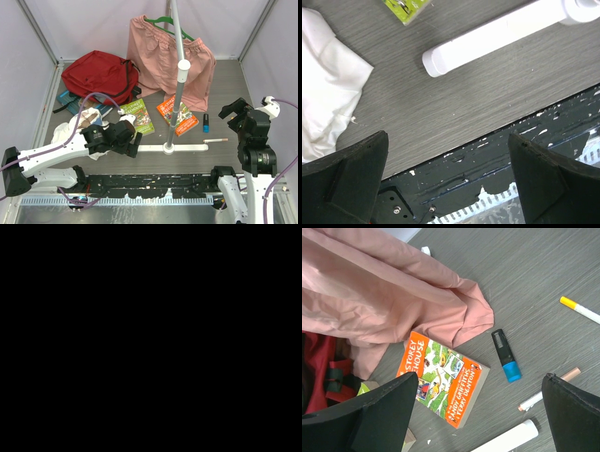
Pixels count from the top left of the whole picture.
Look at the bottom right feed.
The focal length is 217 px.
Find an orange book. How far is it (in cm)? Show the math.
Location: (443, 378)
Endpoints: (425, 405), (452, 350)
Size in the image = √((452 − 425)² + (405 − 350)²) = 61 px
Actual size ≈ 13.1 cm
Distance = focal length × actual size ÷ size in the image = 217 × 13.1 ÷ 61 = 46.6 cm
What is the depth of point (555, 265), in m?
0.414
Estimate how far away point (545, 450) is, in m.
0.361
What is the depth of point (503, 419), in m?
0.400
